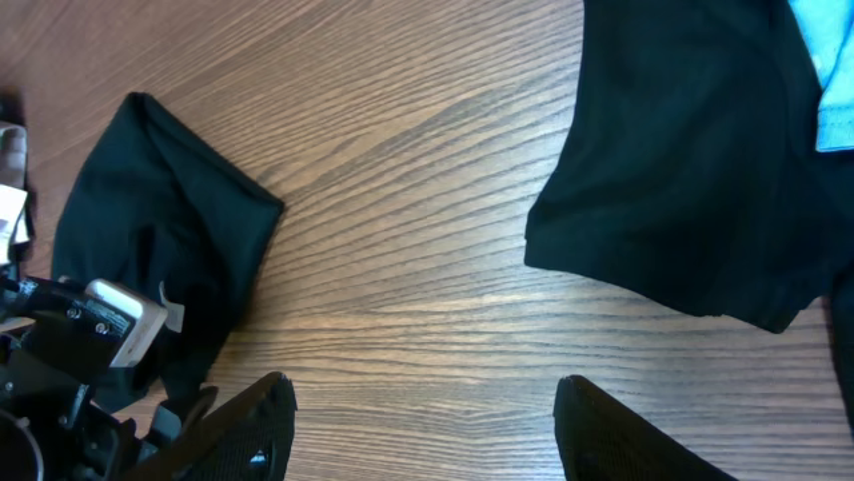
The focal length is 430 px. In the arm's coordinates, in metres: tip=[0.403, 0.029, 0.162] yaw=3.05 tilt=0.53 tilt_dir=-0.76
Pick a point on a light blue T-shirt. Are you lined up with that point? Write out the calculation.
Light blue T-shirt: pixel (822, 28)
Where the gripper would land: (548, 272)
Error right in the picture: about 0.105 m
Error up in the picture: about 0.110 m
Picture right, in the arm's axes = (cos(yaw), sin(yaw)) = (cos(3.05), sin(3.05)) = (-0.996, 0.091)
Picture up, in the arm's axes = (-sin(yaw), cos(yaw)) = (-0.091, -0.996)
Move = error right * picture right + error up * picture up = 0.105 * (-0.996, 0.091) + 0.110 * (-0.091, -0.996) = (-0.115, -0.100) m
Goal = tip + move = (0.403, 0.029) + (-0.115, -0.100) = (0.288, -0.071) m
Distance to move = sqrt((-0.115)^2 + (-0.100)^2) = 0.152 m
Lined up (within 0.02 m)? 0.152 >= 0.02, so no
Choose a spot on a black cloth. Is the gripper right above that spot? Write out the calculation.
Black cloth: pixel (170, 219)
Where the gripper would land: (548, 272)
Error right in the picture: about -0.307 m
Error up in the picture: about 0.020 m
Picture right, in the arm's axes = (cos(yaw), sin(yaw)) = (cos(3.05), sin(3.05)) = (-0.996, 0.091)
Picture up, in the arm's axes = (-sin(yaw), cos(yaw)) = (-0.091, -0.996)
Move = error right * picture right + error up * picture up = -0.307 * (-0.996, 0.091) + 0.020 * (-0.091, -0.996) = (0.304, -0.048) m
Goal = tip + move = (0.403, 0.029) + (0.304, -0.048) = (0.707, -0.019) m
Distance to move = sqrt(0.304^2 + (-0.048)^2) = 0.308 m
Lined up (within 0.02 m)? 0.308 >= 0.02, so no
